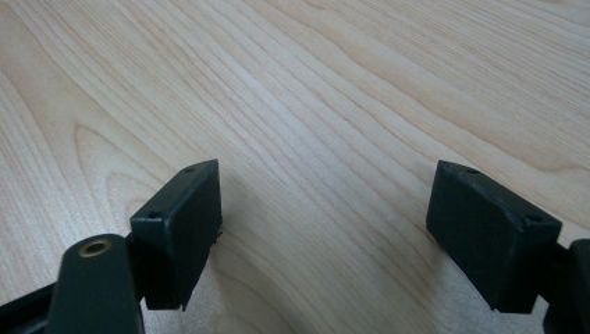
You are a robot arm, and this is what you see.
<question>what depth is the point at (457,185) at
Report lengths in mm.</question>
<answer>79</answer>
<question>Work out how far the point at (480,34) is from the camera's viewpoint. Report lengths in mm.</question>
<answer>151</answer>
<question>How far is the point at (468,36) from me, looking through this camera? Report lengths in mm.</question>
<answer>150</answer>
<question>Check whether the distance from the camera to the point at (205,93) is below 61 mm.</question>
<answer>no</answer>
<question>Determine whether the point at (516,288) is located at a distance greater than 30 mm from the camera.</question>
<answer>yes</answer>
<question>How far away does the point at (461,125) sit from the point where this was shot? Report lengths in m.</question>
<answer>0.124</answer>
